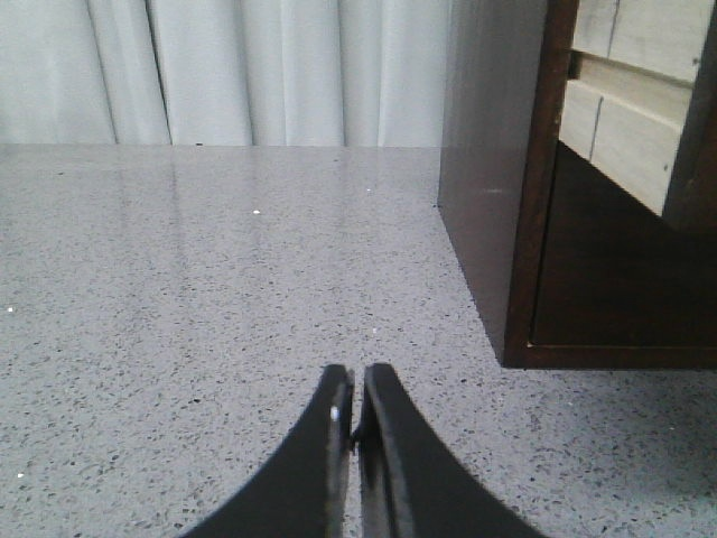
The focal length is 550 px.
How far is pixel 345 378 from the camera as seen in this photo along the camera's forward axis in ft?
0.34

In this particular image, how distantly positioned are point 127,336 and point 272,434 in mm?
118

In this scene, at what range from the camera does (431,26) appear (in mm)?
667

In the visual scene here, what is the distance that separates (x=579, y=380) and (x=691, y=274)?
70 mm

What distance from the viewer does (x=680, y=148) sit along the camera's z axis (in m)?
0.14

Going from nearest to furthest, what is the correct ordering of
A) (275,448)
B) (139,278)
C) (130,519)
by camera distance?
(130,519) < (275,448) < (139,278)

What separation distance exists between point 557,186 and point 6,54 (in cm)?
71.0

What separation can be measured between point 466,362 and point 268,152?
47.3cm

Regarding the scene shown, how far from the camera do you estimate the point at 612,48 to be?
182 millimetres

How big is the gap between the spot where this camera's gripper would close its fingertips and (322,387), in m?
0.02

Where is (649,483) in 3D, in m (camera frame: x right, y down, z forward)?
(0.109, 0.089, 0.210)

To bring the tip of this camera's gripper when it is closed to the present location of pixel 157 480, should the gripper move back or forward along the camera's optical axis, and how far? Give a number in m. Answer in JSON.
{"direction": "forward", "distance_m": 0.095}

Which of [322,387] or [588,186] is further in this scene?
[588,186]

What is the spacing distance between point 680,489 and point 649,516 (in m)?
0.02

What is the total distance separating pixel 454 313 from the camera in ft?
1.07

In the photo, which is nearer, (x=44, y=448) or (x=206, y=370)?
(x=44, y=448)

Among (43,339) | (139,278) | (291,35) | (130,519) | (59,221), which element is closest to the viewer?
(130,519)

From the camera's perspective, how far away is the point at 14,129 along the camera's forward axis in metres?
0.72

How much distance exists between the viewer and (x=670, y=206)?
0.15 m

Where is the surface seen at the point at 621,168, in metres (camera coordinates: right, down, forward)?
(0.082, -0.024, 0.175)

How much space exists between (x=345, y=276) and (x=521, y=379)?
5.63 inches

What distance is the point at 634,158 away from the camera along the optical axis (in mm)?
166

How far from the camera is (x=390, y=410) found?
9.1cm

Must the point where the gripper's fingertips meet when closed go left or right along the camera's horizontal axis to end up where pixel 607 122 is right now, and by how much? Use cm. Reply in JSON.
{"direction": "right", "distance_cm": 8.3}

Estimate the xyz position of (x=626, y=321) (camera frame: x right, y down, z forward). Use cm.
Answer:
(12.5, 3.5, 25.9)

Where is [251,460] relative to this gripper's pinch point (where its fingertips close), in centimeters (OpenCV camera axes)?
(-4.2, 5.2, 10.4)
